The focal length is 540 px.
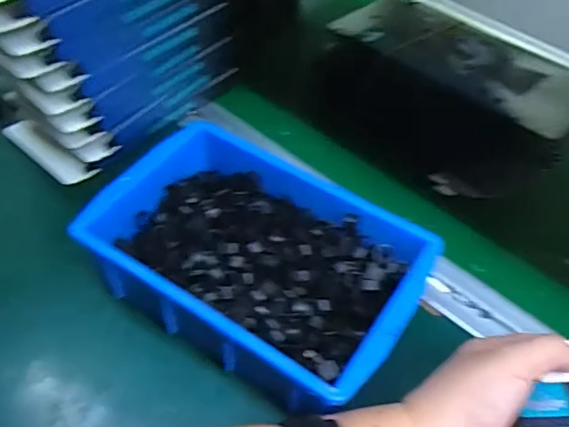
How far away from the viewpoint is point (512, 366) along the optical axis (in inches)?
10.91

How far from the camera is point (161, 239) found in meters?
0.354

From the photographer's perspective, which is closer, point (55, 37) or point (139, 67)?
point (55, 37)

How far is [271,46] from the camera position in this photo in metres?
0.661

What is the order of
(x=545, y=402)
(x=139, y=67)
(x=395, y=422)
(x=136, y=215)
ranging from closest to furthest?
(x=395, y=422), (x=545, y=402), (x=136, y=215), (x=139, y=67)

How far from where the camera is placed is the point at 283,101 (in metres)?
0.675

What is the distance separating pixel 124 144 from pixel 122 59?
71 millimetres

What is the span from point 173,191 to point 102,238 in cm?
6.7

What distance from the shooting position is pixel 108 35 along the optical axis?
1.313 ft

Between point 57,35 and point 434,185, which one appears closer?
point 57,35

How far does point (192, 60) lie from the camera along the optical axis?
18.76 inches

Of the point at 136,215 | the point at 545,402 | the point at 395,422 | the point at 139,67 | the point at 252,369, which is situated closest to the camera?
the point at 395,422

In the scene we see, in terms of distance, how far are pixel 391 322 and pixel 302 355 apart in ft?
0.181

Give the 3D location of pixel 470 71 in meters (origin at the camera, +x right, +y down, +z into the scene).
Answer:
(0.152, -0.115, 0.460)

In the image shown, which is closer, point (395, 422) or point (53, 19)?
point (395, 422)

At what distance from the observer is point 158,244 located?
350mm

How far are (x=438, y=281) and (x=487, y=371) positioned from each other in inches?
5.23

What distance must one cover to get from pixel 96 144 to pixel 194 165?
8.7cm

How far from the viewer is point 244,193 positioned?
1.289ft

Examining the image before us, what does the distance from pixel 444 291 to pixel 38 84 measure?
33.7 cm

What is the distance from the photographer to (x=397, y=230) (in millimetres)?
362

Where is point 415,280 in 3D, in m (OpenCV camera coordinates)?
(0.078, 0.041, 0.323)

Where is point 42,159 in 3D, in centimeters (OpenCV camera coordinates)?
(-21.1, -4.6, 46.5)
